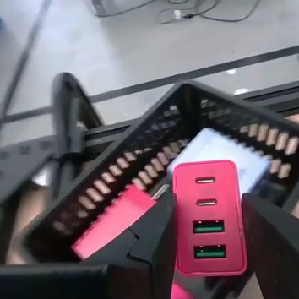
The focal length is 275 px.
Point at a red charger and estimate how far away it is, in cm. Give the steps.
Pixel: (207, 217)
Endpoints: (206, 161), (212, 275)
Apparent size = sqrt((212 - 206)^2 + (275 - 161)^2) = 114 px
Real size: about 4.1 cm
Depth = focal length * real size / apparent size = 275 * 4.1 / 114 = 9.9 cm
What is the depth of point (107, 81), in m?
1.720
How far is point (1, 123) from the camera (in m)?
1.680
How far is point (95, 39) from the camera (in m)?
2.057
